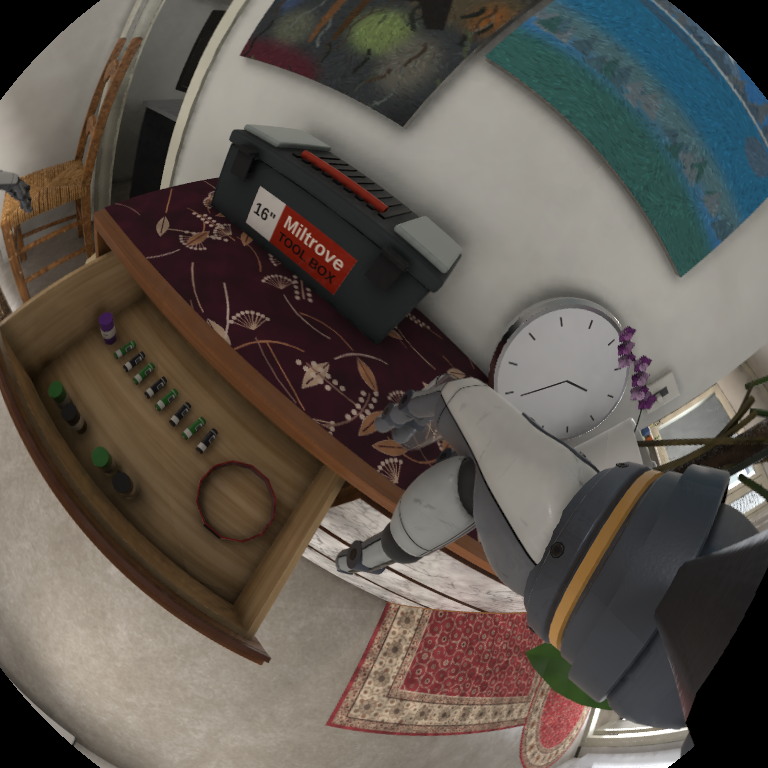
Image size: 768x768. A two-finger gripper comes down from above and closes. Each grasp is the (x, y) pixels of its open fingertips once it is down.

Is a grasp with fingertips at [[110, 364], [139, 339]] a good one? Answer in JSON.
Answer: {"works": true}

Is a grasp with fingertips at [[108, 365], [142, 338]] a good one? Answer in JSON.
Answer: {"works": true}

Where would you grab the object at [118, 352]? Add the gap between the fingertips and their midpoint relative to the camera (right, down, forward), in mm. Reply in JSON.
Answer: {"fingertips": [[110, 361], [140, 342]], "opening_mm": 72, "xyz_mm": [-474, -59, 375]}

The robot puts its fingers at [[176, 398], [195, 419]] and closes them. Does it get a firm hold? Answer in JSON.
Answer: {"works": false, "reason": "blocked"}

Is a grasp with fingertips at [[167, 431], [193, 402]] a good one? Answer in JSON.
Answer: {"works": true}

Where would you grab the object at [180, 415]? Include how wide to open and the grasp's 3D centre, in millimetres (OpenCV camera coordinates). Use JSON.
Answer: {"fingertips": [[165, 423], [195, 408]], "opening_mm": 62, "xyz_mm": [-345, 54, 402]}

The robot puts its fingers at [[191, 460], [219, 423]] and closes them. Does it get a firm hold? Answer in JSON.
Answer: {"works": true}

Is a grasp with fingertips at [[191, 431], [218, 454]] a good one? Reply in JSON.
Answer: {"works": false, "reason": "blocked"}

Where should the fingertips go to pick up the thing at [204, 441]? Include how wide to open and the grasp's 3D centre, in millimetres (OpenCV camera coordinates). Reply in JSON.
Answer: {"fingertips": [[194, 455], [219, 429]], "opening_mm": 67, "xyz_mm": [-296, 97, 412]}

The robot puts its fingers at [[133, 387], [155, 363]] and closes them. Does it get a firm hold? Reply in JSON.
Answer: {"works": true}

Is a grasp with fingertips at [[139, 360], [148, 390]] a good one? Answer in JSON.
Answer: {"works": false, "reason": "blocked"}

